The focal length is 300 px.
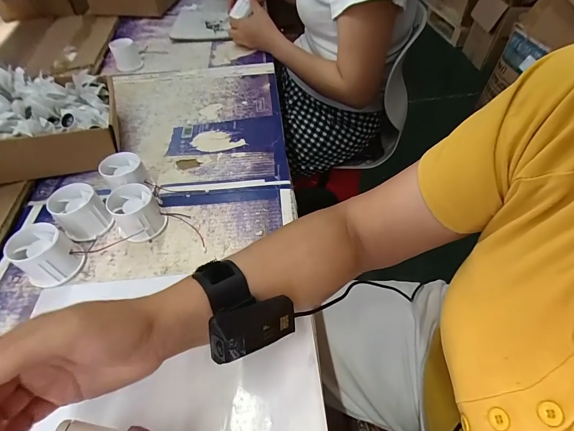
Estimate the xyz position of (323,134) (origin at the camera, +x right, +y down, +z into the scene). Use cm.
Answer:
(9.0, -20.2, 75.7)

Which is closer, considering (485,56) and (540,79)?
(540,79)

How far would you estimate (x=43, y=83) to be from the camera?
45.6 cm

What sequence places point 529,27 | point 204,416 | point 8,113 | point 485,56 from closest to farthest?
1. point 204,416
2. point 8,113
3. point 529,27
4. point 485,56

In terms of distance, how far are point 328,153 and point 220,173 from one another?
401 millimetres

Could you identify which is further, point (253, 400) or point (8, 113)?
point (8, 113)

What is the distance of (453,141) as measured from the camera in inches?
9.52

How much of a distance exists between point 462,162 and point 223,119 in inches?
16.86

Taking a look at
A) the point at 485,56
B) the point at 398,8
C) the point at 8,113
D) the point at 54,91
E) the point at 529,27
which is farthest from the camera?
the point at 485,56

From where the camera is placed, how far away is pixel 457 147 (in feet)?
0.772

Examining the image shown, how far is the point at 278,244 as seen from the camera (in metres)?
0.288

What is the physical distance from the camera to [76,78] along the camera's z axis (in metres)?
0.491

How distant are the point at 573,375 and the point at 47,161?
57.8cm

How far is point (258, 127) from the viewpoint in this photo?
531mm

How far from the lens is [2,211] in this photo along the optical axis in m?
0.398

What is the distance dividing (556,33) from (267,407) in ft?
5.757

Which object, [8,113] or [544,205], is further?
[8,113]

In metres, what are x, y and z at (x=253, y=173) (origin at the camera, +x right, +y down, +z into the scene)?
(-0.050, -0.063, 0.455)

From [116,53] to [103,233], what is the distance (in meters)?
0.480

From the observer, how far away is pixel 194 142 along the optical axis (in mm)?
511

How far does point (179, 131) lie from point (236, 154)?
0.424ft

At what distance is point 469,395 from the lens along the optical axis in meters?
0.220

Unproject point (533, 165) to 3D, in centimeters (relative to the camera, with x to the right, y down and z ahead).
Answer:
(15.0, -3.1, 18.5)
